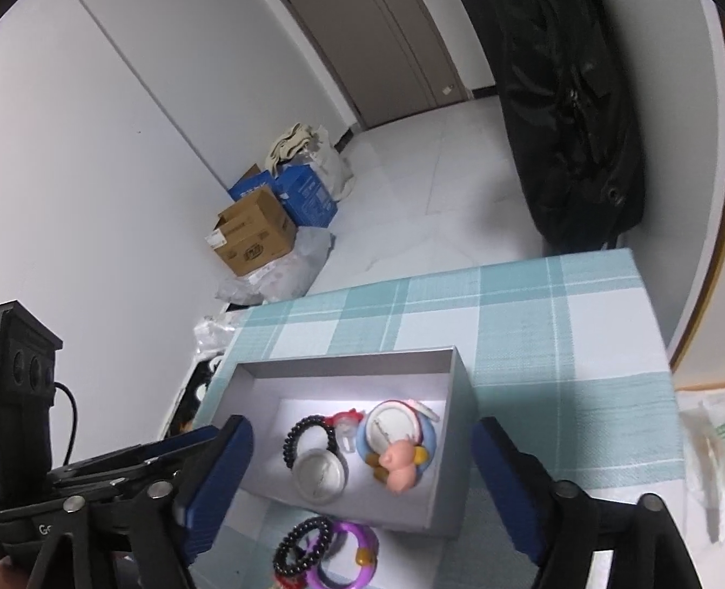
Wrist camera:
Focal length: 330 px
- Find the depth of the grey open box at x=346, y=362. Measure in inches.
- Around 8.3 inches.
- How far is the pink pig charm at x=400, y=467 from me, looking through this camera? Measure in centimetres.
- Its depth is about 17.4 centimetres.
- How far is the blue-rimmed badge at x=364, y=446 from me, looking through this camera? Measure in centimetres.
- Depth: 21.2 centimetres.
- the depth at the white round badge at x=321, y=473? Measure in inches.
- I'd estimate 8.2 inches.
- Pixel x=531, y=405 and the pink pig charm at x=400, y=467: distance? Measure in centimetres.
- approx 9.3 centimetres
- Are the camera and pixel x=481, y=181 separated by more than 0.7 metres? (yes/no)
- Yes
